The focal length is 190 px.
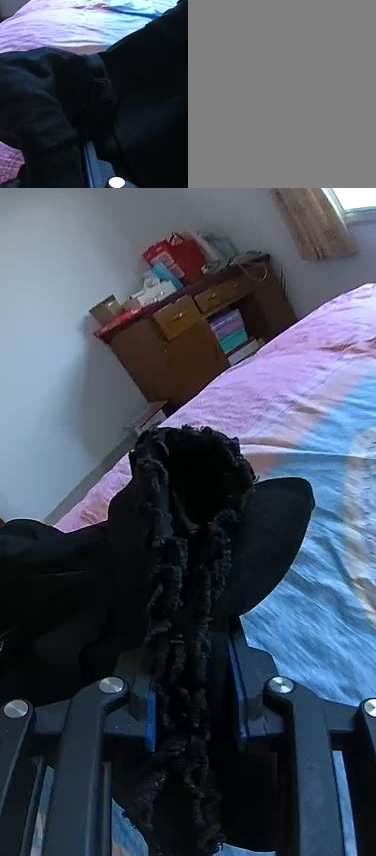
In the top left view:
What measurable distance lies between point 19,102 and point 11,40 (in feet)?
1.073

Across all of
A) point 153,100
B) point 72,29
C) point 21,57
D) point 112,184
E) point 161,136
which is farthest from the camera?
point 72,29

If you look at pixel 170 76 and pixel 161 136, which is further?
pixel 170 76

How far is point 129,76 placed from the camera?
168 mm

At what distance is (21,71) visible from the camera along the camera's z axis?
10.1 centimetres

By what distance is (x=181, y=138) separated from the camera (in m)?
0.136

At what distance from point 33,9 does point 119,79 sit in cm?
59.0

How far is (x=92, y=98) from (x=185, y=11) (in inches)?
5.68

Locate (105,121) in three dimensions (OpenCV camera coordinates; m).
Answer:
(0.008, 0.020, 0.136)

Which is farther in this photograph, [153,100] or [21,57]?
[153,100]

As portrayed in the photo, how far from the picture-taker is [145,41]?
175mm

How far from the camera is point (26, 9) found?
0.646 meters

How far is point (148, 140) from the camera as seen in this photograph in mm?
131

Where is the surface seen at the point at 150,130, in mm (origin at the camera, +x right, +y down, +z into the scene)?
(43, 27, 137)

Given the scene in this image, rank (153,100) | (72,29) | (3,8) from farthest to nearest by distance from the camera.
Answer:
(3,8)
(72,29)
(153,100)

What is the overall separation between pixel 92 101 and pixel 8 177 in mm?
126

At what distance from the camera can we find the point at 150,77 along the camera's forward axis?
6.51 inches

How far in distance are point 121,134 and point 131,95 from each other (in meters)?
0.037

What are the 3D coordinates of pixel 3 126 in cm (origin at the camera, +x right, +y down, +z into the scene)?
(-4.6, 1.7, 8.7)

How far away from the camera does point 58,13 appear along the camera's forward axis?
0.511 m

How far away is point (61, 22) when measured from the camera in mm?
448

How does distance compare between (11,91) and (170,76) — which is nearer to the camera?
(11,91)

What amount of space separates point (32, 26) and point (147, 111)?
1.221 ft
